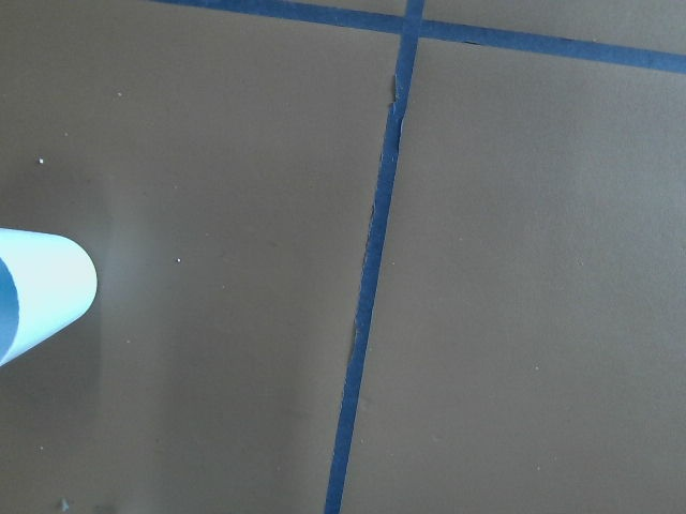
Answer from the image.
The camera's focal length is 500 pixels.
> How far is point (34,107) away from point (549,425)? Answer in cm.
37.1
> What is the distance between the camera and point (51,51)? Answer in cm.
30.0
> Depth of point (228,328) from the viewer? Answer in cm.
30.9
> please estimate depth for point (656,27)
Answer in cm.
27.8
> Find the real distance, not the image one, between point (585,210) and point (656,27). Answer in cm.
10.9
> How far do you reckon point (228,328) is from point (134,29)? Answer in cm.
18.9
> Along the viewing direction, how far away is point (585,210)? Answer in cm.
29.0
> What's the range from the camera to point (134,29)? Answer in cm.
29.6
